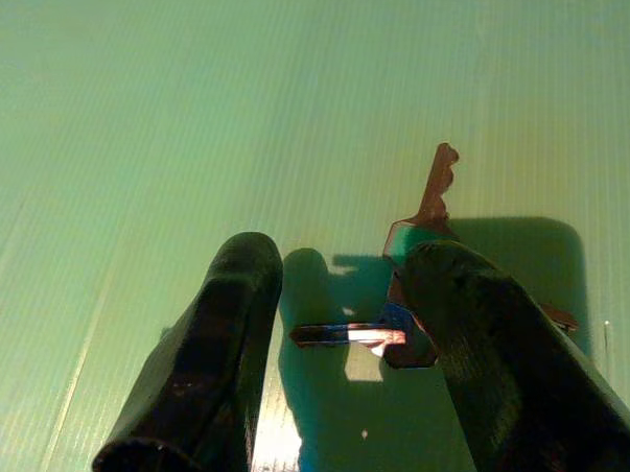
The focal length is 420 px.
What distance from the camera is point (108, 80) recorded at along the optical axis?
0.558 ft

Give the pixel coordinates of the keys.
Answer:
(422, 237)

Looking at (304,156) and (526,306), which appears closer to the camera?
(526,306)

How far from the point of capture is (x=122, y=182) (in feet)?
0.499

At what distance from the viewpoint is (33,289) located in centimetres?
14.4

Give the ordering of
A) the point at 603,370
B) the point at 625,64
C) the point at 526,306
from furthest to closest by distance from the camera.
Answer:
the point at 625,64 → the point at 603,370 → the point at 526,306

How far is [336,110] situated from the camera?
145mm

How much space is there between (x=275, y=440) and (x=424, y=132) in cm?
10.2

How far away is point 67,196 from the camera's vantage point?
15.4cm

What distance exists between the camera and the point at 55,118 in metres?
0.168

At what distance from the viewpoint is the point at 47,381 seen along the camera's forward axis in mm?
132

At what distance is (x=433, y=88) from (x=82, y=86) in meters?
0.139

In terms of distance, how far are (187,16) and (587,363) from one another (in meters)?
0.182

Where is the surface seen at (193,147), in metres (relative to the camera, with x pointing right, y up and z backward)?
(-0.044, 0.032, -0.151)

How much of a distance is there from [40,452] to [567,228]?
0.166 meters

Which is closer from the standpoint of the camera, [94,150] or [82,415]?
[82,415]

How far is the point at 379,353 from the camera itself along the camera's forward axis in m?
0.113

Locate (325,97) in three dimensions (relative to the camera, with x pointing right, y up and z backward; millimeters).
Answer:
(4, 49, -148)
